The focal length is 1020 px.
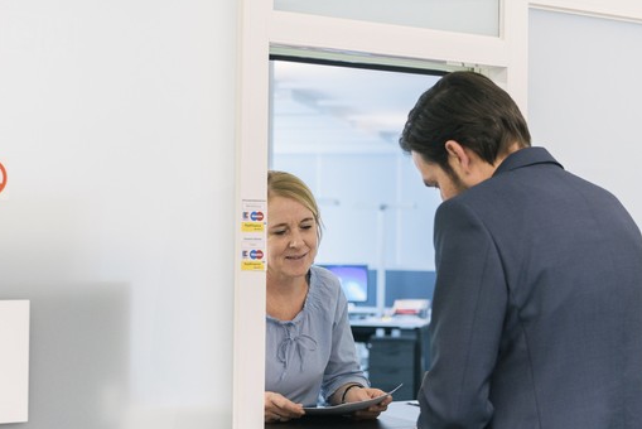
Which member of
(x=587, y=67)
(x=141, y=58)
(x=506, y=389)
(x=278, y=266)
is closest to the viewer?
(x=506, y=389)

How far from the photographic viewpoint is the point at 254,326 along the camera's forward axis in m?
2.18

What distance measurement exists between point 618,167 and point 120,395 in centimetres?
144

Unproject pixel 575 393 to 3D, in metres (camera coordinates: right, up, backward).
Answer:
(0.43, -0.30, -1.75)

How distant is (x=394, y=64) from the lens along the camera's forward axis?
8.12 ft

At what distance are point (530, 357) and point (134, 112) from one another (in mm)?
933

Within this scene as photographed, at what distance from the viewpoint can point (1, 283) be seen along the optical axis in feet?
6.39

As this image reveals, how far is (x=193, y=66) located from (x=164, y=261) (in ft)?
1.37

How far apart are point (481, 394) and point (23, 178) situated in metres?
0.96

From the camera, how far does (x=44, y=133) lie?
2.00 m

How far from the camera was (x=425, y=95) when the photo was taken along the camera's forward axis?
6.66 ft

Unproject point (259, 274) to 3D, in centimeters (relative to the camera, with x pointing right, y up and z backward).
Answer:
(-13, -13, -219)

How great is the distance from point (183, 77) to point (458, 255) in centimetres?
75

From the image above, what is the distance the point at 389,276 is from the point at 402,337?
2.81m

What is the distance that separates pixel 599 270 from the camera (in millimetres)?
1764

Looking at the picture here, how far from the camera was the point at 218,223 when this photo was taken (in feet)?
7.12

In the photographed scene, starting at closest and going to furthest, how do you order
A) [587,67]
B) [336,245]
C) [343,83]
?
[587,67] → [343,83] → [336,245]

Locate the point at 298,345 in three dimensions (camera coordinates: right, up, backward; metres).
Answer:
(-0.07, -0.41, -3.19)

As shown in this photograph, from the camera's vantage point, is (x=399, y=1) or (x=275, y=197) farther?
(x=275, y=197)

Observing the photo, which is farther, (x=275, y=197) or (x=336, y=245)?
(x=336, y=245)

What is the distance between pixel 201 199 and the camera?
84.8 inches

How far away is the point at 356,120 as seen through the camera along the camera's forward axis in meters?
10.2

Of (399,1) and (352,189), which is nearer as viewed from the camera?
(399,1)
